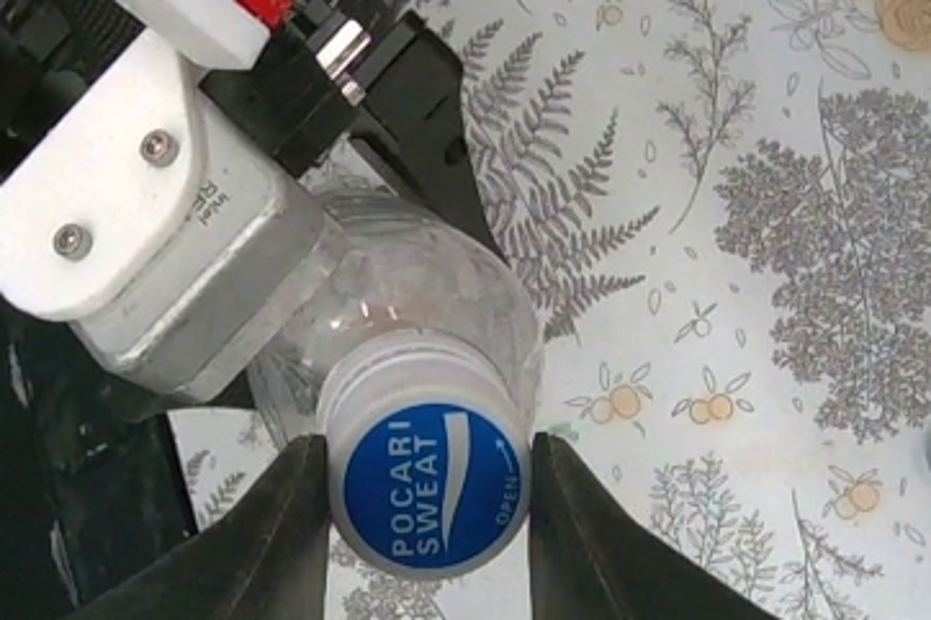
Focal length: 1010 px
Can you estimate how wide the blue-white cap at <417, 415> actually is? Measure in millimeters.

It's about 27mm across.

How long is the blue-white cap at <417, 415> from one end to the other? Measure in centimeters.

Somewhere around 3.8cm.

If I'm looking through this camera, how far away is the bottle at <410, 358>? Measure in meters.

Depth: 0.149m.

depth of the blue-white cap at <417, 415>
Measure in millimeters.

It's roughly 139mm from the lens.

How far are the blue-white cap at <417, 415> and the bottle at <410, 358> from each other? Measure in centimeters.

I'd say 1.3cm.

